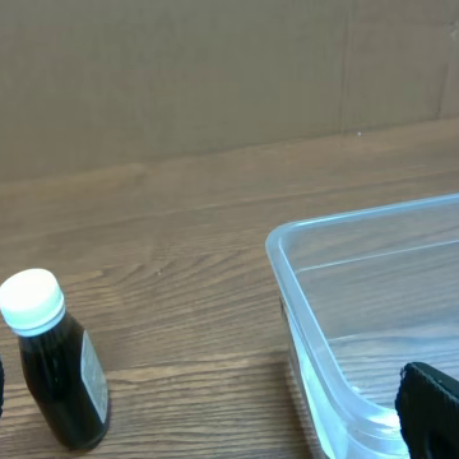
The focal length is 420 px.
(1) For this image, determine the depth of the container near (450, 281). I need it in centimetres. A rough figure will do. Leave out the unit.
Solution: 29
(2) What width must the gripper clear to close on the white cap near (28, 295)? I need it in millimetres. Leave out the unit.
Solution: 29
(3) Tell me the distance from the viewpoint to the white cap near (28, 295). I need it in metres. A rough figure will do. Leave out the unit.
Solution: 0.20
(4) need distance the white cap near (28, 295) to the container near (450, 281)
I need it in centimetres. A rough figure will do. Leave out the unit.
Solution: 28
